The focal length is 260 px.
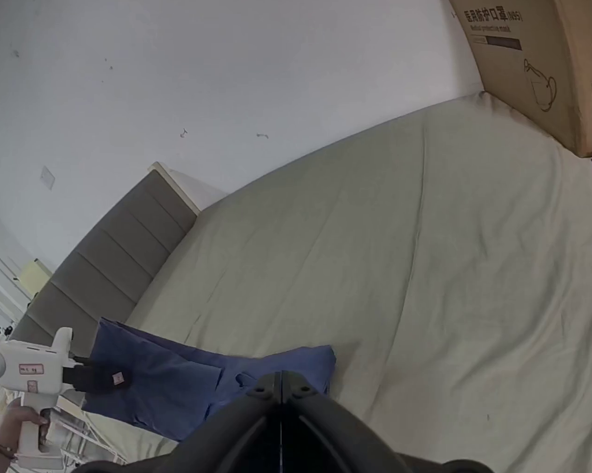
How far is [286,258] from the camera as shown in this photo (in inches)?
23.04

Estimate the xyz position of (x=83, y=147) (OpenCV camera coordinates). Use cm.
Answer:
(-133.1, -61.5, 127.3)

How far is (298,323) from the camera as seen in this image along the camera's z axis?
0.421 m

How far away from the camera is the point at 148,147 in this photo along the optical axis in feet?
4.049

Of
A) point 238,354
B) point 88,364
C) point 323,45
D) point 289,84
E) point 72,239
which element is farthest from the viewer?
point 72,239

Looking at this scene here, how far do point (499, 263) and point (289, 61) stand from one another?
3.166 feet

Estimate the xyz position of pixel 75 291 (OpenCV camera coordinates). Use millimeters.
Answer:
(-829, 183, 745)

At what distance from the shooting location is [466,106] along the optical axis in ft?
2.346

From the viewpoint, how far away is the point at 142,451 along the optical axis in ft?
1.109

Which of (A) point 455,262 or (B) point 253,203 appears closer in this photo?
(A) point 455,262

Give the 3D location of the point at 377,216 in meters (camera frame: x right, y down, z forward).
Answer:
(0.166, -0.043, 0.526)

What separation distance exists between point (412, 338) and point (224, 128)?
44.52 inches

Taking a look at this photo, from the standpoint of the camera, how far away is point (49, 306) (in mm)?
637

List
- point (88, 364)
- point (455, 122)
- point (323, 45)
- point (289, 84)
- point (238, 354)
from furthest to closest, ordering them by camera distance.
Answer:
point (289, 84) → point (323, 45) → point (455, 122) → point (238, 354) → point (88, 364)

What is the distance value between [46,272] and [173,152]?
3.439m

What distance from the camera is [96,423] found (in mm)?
454

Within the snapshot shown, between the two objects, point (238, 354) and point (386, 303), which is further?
point (238, 354)

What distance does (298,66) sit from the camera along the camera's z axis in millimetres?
893

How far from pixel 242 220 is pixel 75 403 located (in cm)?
94.3

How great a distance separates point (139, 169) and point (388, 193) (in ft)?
4.555

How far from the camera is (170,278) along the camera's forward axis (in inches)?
35.98

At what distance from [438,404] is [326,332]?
0.641ft

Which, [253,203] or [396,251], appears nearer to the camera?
[396,251]
